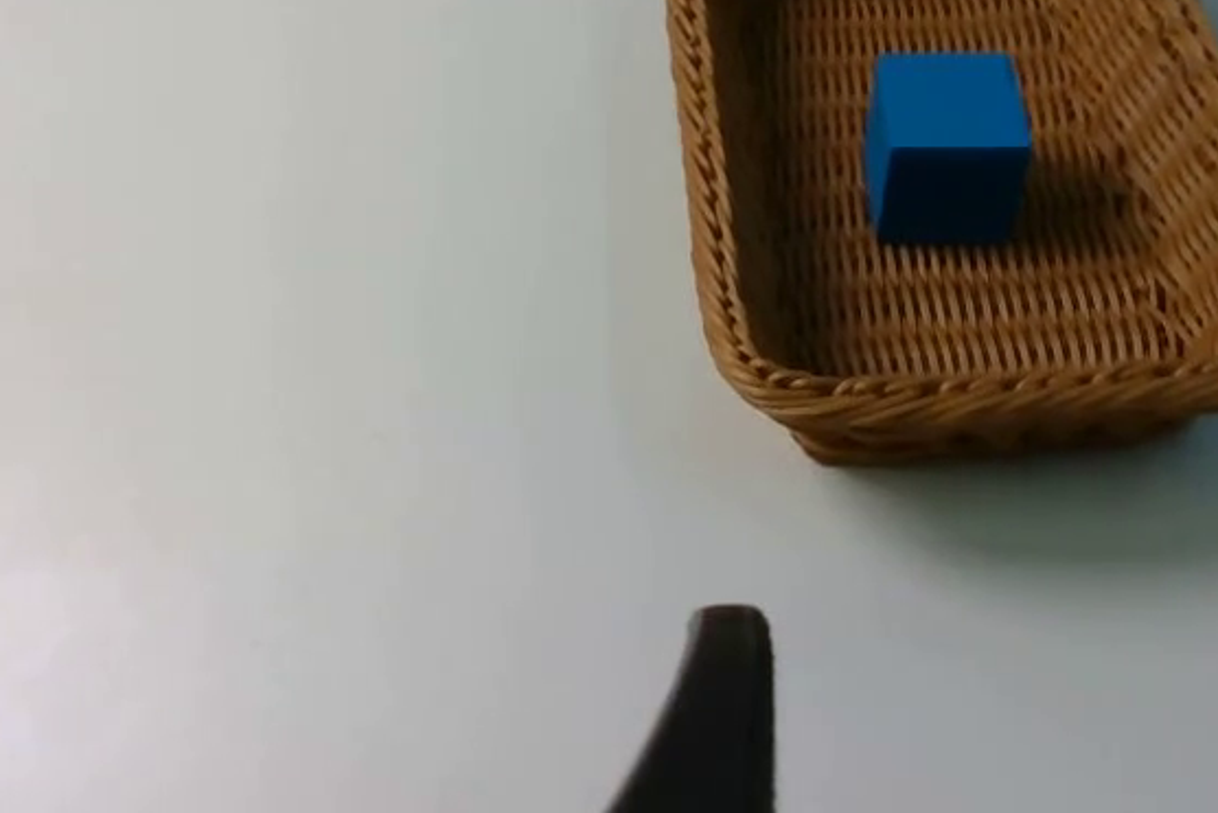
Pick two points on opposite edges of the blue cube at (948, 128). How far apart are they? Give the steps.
Actual size: about 7.0 cm
Endpoints: (948, 53), (948, 244)
Apparent size = 244 - 53 = 191 px
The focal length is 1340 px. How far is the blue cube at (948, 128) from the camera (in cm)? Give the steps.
Depth = focal length * actual size / apparent size = 1340 * 7.0 / 191 = 49.1 cm
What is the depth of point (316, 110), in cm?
57.8
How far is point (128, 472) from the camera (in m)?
0.466
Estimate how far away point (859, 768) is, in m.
0.398
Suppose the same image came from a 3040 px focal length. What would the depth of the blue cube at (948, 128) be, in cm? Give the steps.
Depth = focal length * actual size / apparent size = 3040 * 7.0 / 191 = 111.4 cm
